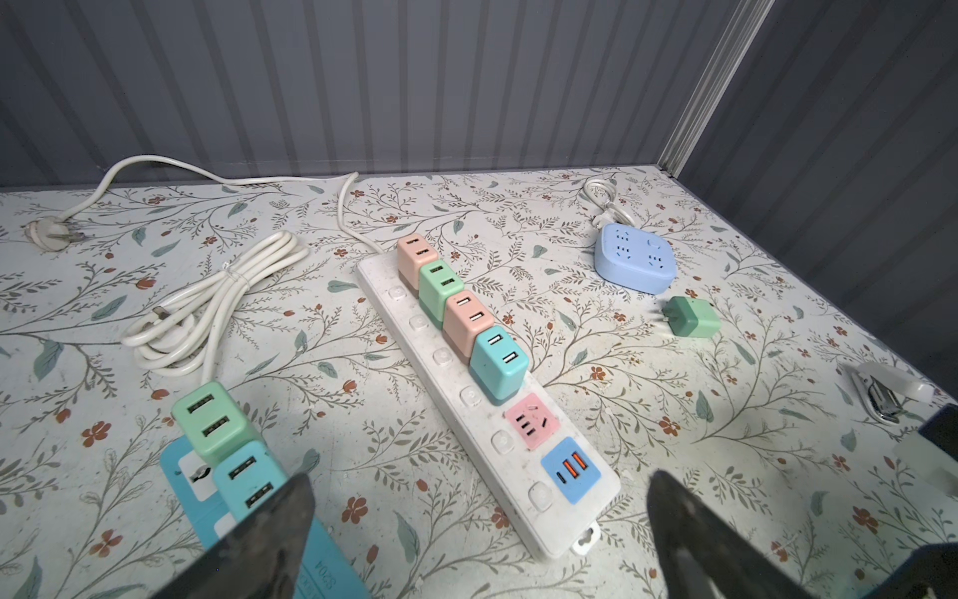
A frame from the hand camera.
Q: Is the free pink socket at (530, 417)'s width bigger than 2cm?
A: yes
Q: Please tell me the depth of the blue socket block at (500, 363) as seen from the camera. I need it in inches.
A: Around 9.6in.
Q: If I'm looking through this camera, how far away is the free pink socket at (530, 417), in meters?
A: Roughly 0.270m.
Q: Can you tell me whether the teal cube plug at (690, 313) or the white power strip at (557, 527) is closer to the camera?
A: The white power strip.
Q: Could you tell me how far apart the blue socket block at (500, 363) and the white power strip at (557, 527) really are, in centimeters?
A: Around 10.6cm.
